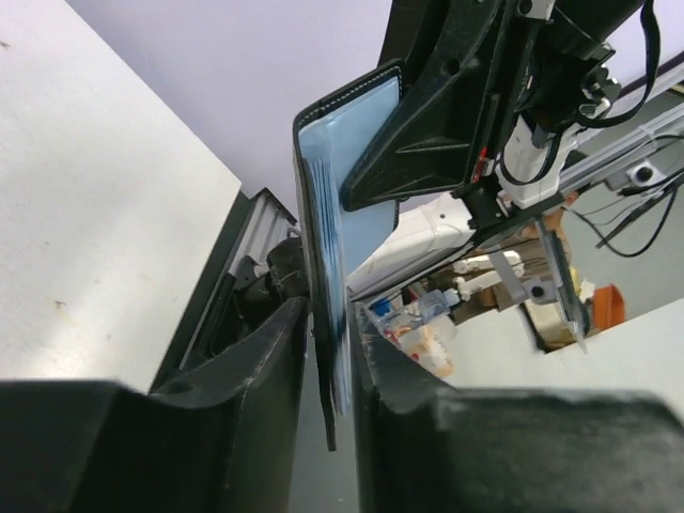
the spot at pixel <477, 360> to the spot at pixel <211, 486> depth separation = 2608 millimeters
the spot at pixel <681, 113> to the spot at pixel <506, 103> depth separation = 425 millimeters
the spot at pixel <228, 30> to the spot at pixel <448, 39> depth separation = 442 millimeters
